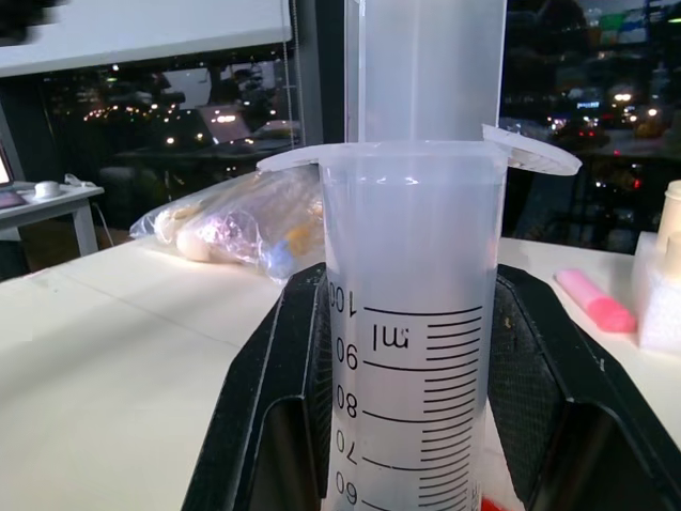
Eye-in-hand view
Guess how far pixel 310,308 is from the lens. Use inches. -> Estimated at 3.0 inches.
distance from camera to the syringe seen at 415,320 in inches? -> The camera is 2.9 inches from the syringe seen at 415,320.
Pixel 244,287 is how far from the camera in inches? -> Pixel 244,287 sits about 19.8 inches away.
Which has the lower depth value, pixel 633,408 or pixel 406,467? -> Pixel 633,408, by the look of it.
Would pixel 254,251 be more than 13 inches from the camera in this shot? Write 1 for yes and 0 for no. -> 1
depth from camera for pixel 561,327
Use inches. -> Looks like 2.6 inches.
